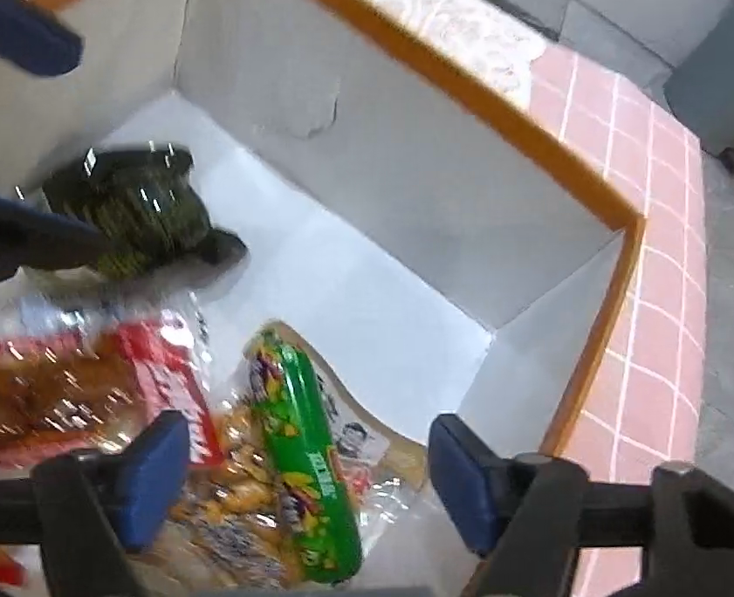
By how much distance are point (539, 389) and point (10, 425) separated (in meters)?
0.175

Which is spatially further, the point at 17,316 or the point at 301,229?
the point at 301,229

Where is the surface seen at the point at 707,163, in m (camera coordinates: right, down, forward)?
(0.721, -0.273, 1.224)

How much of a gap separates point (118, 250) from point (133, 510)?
0.179 meters

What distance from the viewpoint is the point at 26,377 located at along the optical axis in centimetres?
19.5

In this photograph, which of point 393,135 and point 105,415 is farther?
point 393,135

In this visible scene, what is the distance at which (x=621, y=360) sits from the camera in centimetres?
34.3

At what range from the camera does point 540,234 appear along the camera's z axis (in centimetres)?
25.4

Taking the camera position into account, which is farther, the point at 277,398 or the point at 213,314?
the point at 213,314

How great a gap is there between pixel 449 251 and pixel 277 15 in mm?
125

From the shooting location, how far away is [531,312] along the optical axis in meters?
0.275

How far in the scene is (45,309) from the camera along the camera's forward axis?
23.0 cm

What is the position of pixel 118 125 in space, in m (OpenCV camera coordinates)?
(-0.116, -0.082, 0.285)

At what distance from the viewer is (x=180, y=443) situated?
105mm

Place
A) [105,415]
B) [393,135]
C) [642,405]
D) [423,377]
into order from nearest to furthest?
[105,415] < [393,135] < [423,377] < [642,405]

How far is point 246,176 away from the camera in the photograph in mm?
303

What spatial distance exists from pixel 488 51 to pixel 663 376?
0.794 ft

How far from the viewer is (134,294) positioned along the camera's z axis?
9.83 inches

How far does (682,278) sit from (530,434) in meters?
0.262

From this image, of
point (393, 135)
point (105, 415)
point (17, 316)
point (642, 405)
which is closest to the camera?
point (105, 415)

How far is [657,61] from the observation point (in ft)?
4.385

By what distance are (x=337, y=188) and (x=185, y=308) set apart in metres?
0.090

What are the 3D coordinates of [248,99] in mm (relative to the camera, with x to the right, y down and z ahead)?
(-53, -91, 285)
